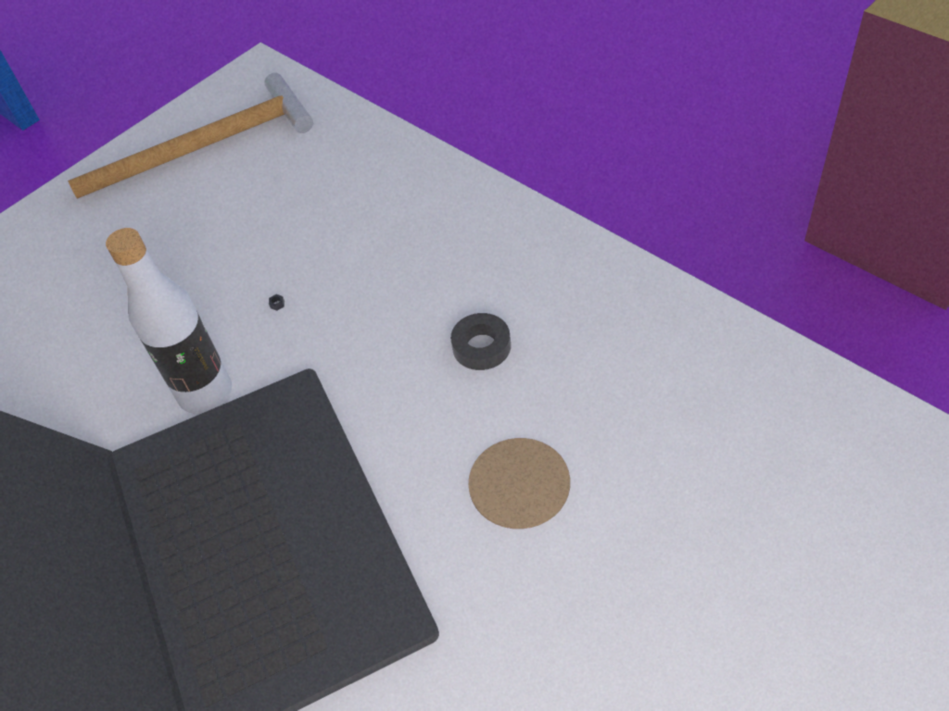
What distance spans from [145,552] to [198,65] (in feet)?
7.309

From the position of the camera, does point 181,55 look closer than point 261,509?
No

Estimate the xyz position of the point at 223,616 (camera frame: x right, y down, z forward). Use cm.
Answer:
(-22.4, 23.3, 86.4)

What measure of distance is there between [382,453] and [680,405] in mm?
302

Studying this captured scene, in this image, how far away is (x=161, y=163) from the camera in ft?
4.121

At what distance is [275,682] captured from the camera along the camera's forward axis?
2.700 feet

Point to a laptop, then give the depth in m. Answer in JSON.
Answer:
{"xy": [198, 564], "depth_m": 0.897}

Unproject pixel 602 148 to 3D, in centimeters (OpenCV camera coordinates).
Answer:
(32.4, -52.4, 244.9)

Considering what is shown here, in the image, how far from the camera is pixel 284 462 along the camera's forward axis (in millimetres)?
956

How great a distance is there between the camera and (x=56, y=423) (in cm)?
102.6

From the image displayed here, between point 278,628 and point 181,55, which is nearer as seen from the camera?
point 278,628

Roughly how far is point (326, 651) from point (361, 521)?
125 millimetres

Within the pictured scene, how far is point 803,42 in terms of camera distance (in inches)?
103.73

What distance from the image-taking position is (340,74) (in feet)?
8.969

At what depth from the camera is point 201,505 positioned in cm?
93.5

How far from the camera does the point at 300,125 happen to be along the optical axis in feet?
4.159

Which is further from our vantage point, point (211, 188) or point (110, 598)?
point (211, 188)

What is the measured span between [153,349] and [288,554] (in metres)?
0.236
